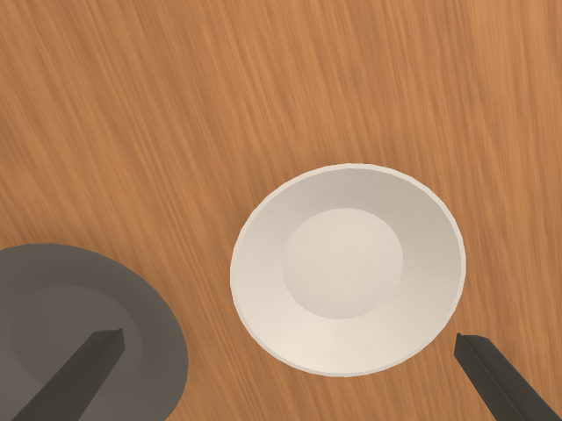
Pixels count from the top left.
Question: What is the range offset of the plate at column 75, row 307 behind the surface at column 550, row 7?
Answer: The depth gap between the surface at column 550, row 7 and the farther plate at column 75, row 307 is 5.0 cm.

Question: Does the gap between the lens and the surface at column 160, row 258 exceed 30 cm? Yes or no?
Answer: No

Question: Depth reading at the surface at column 418, row 346?
Answer: The distance between the camera and the surface at column 418, row 346 comes out to 24.5 cm.

Question: Which is nearest the camera out of the surface at column 158, row 46 and the surface at column 242, row 389?
Answer: Out of the surface at column 158, row 46 and the surface at column 242, row 389, closest to the camera is the surface at column 158, row 46.

Question: Let me know the depth of the surface at column 126, row 364.
Answer: The camera sees the surface at column 126, row 364 at a depth of 27.1 cm.

Question: Is the surface at column 545, row 344 at less than 50 cm from the camera? Yes or no?
Answer: Yes

Question: I want to know how far the plate at column 75, row 307 is from the surface at column 550, row 7.
Answer: The surface at column 550, row 7 lies at a distance from the plate at column 75, row 307 of about 35.3 cm.

